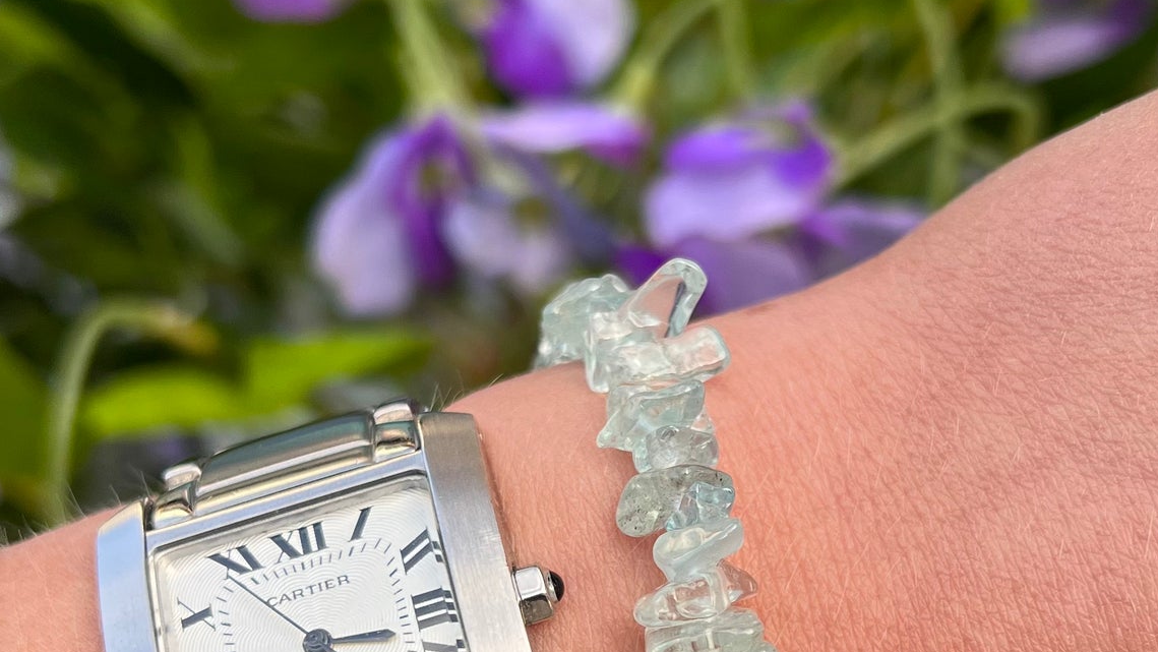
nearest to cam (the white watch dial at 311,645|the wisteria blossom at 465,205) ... The white watch dial.
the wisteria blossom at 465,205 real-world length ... 3.2 cm.
